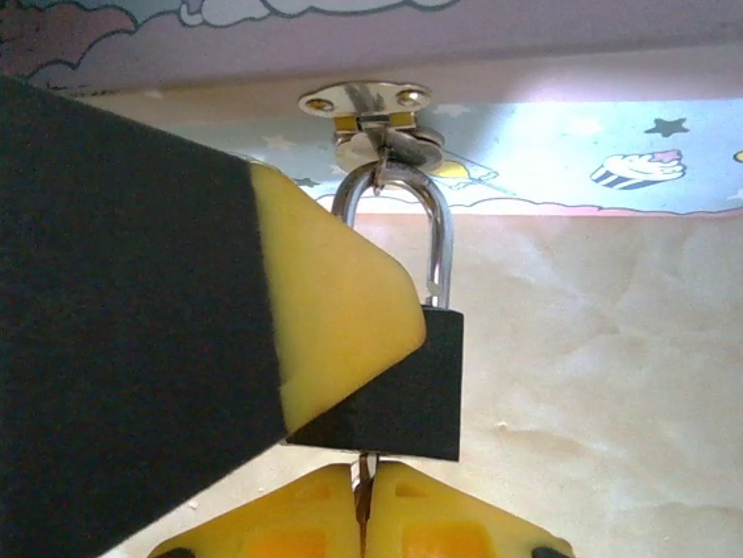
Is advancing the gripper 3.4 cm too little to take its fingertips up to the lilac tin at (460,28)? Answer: nope
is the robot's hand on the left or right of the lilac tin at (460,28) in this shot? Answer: left
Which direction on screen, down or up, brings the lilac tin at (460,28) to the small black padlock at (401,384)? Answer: down
